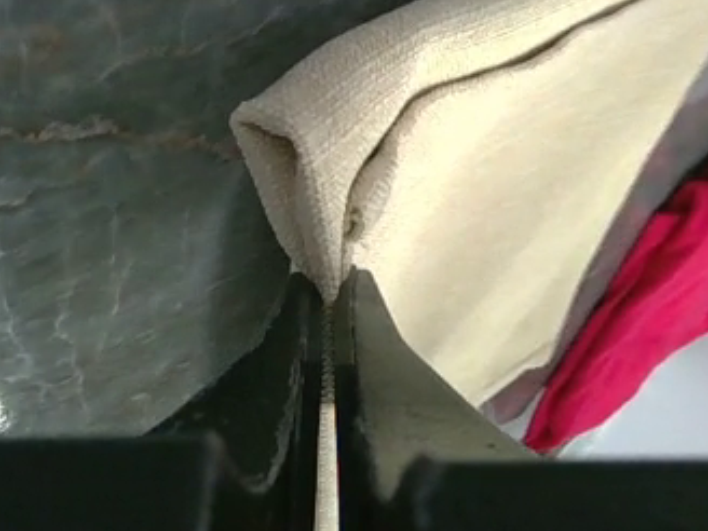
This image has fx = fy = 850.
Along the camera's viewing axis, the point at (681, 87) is 30cm out.
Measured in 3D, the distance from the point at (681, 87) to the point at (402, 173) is 17cm.
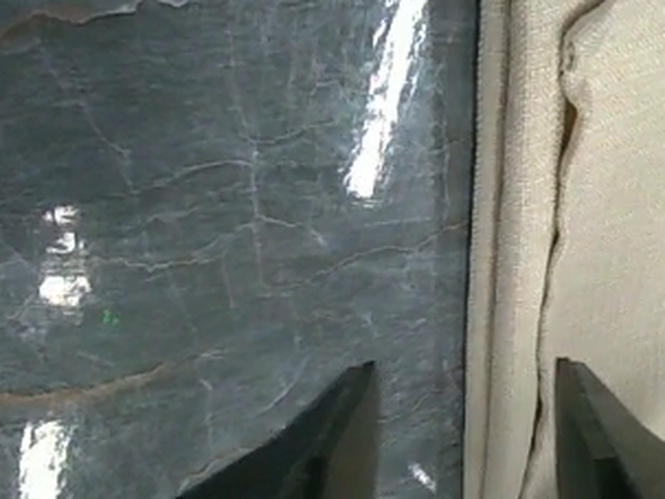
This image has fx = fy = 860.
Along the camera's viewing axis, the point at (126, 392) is 18cm out.
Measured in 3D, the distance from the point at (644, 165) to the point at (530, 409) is 8cm.
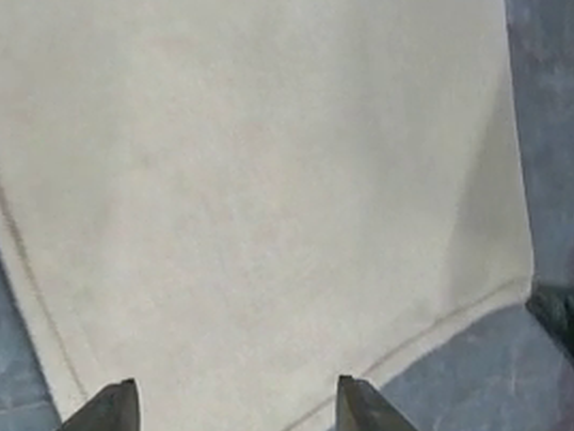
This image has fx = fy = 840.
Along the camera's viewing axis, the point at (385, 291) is 39cm out.
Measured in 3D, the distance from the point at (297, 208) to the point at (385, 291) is 7cm.
